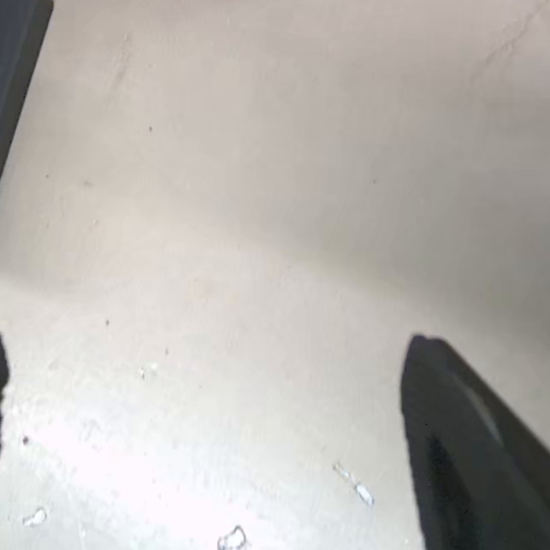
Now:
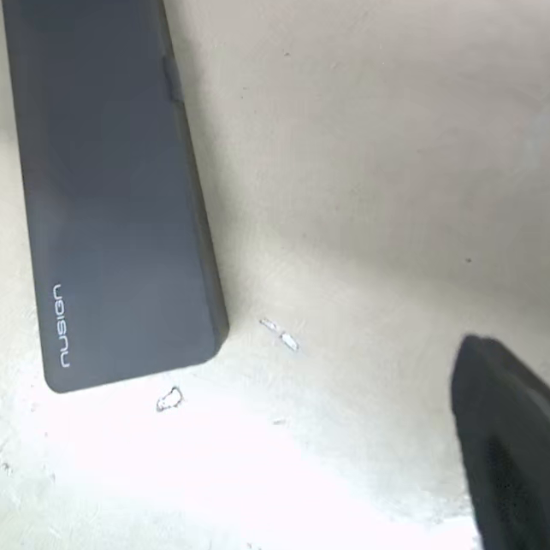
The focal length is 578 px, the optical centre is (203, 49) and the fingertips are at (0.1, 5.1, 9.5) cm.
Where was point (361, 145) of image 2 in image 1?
[450, 291]
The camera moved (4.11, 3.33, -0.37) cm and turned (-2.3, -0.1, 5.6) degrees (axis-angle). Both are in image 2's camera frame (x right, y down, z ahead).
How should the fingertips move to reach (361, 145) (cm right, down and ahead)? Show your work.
In image 1: (450, 291)
Lens distortion: small
Corrected for the turn = (450, 291) rotated by (2.3, 0.1, -5.6) degrees = (469, 240)
Parallax in x = 469 - 361 = 108 px
Pixels from centre = 469 - 203 = 266 px
Depth = (focal length * move right - pixels from centre * move ahead) / parallax = (578 * 4.11 - 266 * (-0.37)) / 108 = (2375.58 - (-98.42)) / 108 = 2474 / 108 = 22.9 cm
Right of the camera ≈ 6.3 cm
Down from the camera ≈ 3.6 cm
Offset = (right, down, depth) - fingertips = (6.3, 3.6, 22.9) - (0.1, 5.1, 9.5) = (6.2, -1.5, 13.4) cm
Would the fingertips close on that exact spot? no
